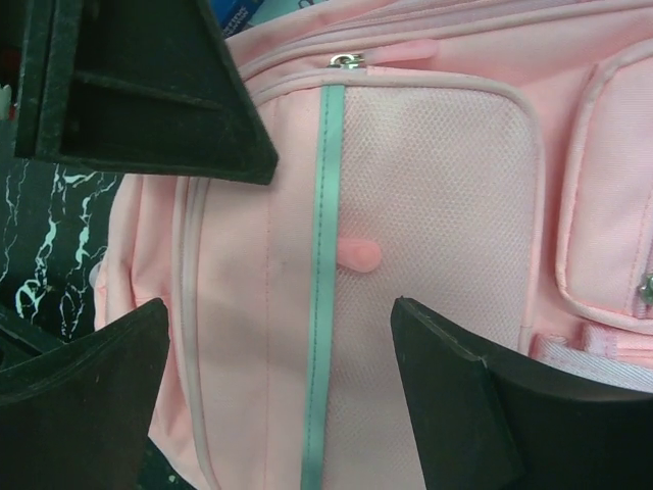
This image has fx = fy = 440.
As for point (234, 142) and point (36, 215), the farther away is point (36, 215).
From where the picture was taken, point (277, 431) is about 20.4 centimeters away.
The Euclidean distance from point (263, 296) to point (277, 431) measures 6.6 centimeters.
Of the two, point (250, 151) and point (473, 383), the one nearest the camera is point (473, 383).
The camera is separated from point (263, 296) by 19.0 centimeters.
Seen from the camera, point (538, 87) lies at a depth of 18.7 centimeters.
